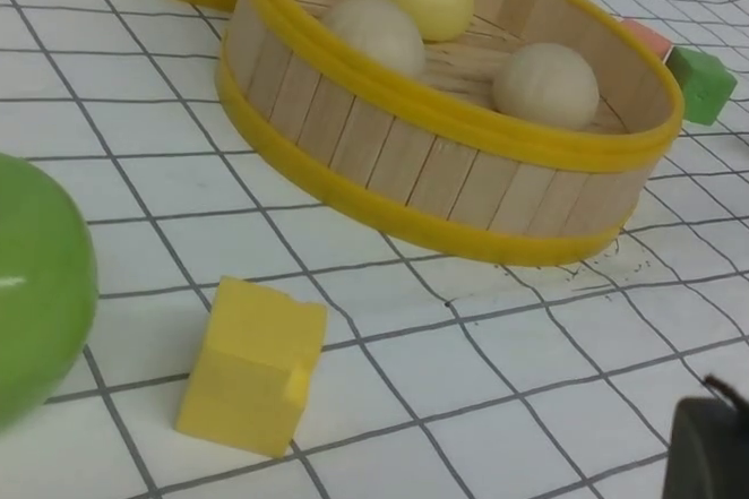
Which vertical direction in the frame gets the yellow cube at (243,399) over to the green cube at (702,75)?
up
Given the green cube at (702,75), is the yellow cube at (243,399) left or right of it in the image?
left
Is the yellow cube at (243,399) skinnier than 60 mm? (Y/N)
Y
